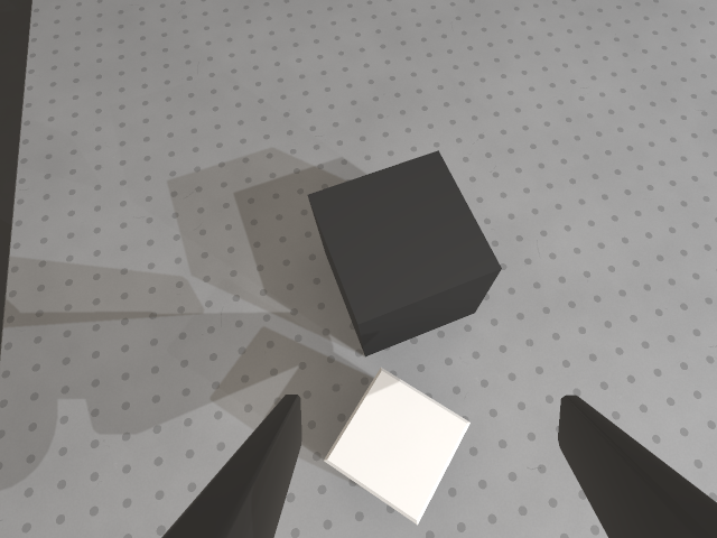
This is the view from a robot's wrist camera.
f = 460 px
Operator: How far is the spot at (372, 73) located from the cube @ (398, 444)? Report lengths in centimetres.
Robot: Close to 21.8 cm.
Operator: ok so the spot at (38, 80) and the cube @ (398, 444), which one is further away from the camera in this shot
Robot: It would be the spot at (38, 80).
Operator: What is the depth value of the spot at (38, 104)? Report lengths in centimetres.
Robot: It's about 28.5 cm away.
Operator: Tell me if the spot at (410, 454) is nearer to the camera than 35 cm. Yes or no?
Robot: yes
